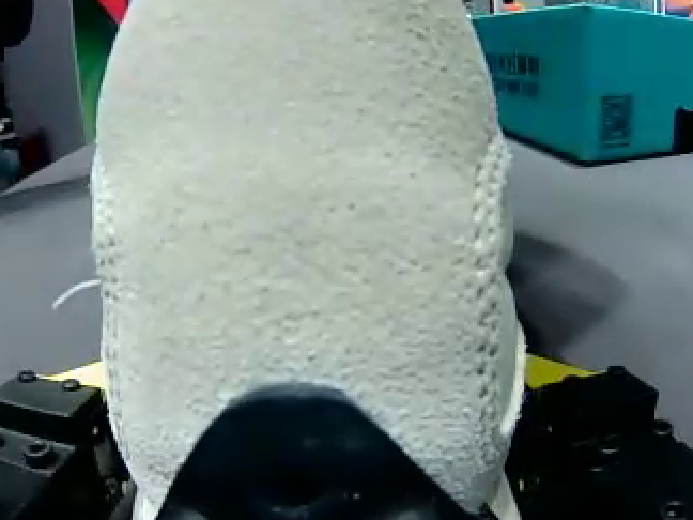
<question>Depth to the surface at (75,165), please. Give it in inches. Roughly is fine. Reply in plain English.</question>
<answer>The surface at (75,165) appears at a camera distance of 21 in.</answer>
<question>From this vantage point, how far off is the surface at (353,69) (inches)? Roughly is fine. Reply in plain English.</question>
<answer>From the viewpoint of this photo, the surface at (353,69) is 2 in away.</answer>
<question>How far back from the lens is the surface at (75,193) (inches)? Roughly is fine. Reply in plain English.</question>
<answer>The depth of the surface at (75,193) is 16 in.</answer>
<question>Estimate how far from the lens the surface at (298,232) is. Give it in inches. Roughly is fine. Reply in plain English.</question>
<answer>The distance between the lens and the surface at (298,232) is 2 in.</answer>
